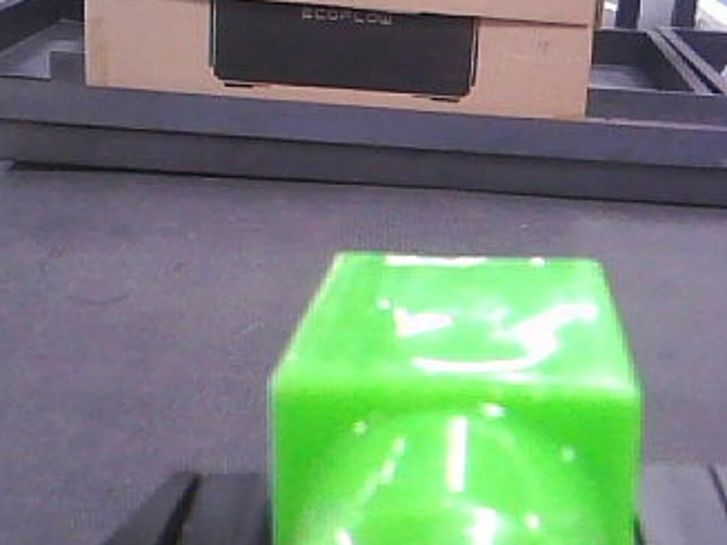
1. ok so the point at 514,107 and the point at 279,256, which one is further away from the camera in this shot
the point at 514,107
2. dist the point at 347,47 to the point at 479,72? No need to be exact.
120mm
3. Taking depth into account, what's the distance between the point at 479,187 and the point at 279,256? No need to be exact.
237mm
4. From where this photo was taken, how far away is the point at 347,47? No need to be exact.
981mm
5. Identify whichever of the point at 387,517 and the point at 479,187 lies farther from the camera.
the point at 479,187
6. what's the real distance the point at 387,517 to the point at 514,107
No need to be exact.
937mm
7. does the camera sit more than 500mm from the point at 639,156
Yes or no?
yes
